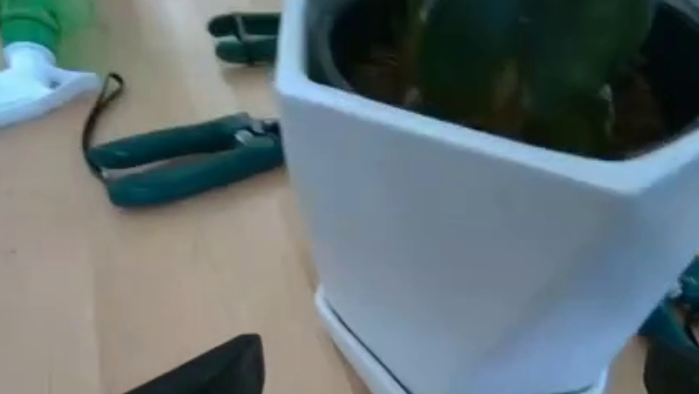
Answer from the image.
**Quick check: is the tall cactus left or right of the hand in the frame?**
Right

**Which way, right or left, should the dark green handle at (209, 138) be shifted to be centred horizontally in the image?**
Right

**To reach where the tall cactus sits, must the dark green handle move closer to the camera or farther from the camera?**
Closer

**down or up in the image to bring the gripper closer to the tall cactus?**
Up

